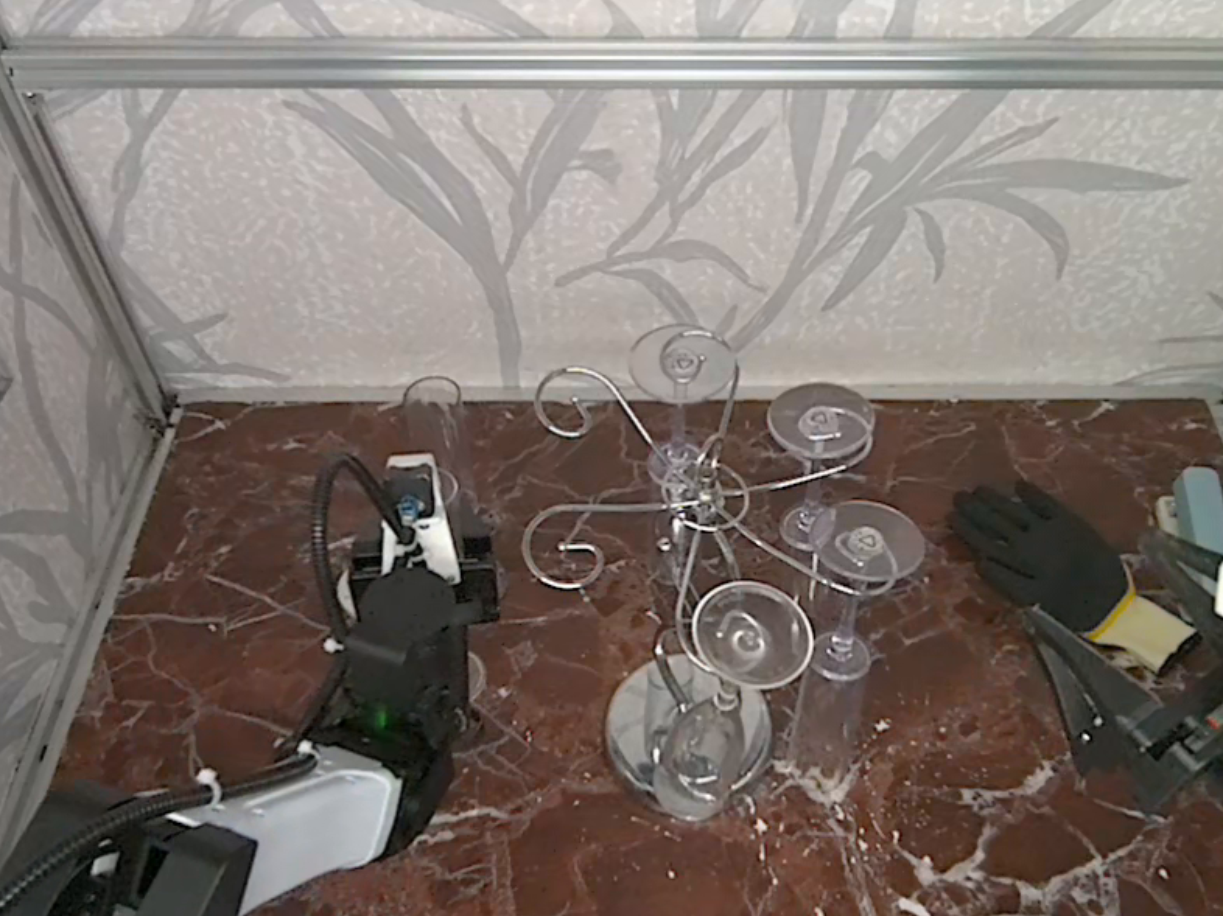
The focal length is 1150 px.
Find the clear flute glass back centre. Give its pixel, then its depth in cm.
(685, 366), 76.8 cm
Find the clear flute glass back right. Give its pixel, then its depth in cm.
(820, 419), 77.1 cm
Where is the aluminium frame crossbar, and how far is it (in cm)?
(21, 69), 96.1 cm
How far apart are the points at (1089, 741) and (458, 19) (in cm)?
76.3
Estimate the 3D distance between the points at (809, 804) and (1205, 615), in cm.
44.8
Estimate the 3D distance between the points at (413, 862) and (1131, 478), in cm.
79.2
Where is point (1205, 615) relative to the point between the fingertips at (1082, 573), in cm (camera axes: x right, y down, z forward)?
6.2, 2.1, 0.3
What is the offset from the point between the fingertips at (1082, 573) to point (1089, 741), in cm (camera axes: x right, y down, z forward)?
-0.9, 7.5, -3.4
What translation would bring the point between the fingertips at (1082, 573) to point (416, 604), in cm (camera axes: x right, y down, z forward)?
-35.2, 2.8, 12.9
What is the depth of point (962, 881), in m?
0.899
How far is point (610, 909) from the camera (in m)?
0.884
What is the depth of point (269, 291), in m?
1.173
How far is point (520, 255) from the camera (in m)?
1.143
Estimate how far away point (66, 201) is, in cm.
105.1
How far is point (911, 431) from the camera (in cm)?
120.6
